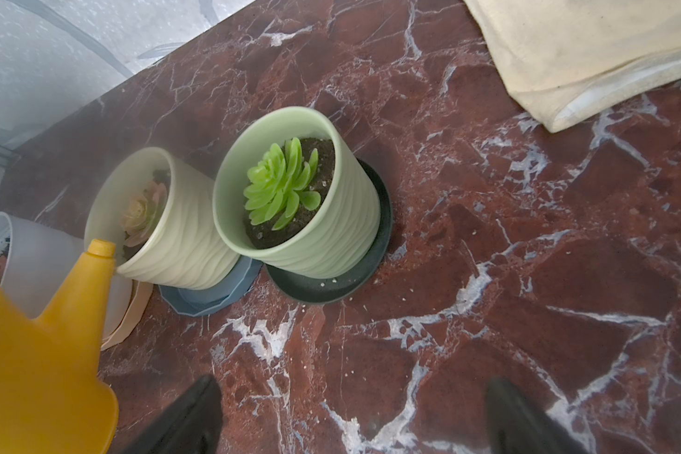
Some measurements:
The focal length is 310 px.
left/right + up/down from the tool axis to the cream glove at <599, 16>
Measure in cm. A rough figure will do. right 19 / up 10
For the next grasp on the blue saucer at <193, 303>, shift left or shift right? left
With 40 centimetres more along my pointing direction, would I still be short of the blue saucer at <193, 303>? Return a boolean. false
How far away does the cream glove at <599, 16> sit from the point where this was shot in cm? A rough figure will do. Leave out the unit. 25
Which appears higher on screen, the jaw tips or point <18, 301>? point <18, 301>
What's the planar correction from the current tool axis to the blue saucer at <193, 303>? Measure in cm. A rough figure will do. left 16 / down 13
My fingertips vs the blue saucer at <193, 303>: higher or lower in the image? lower
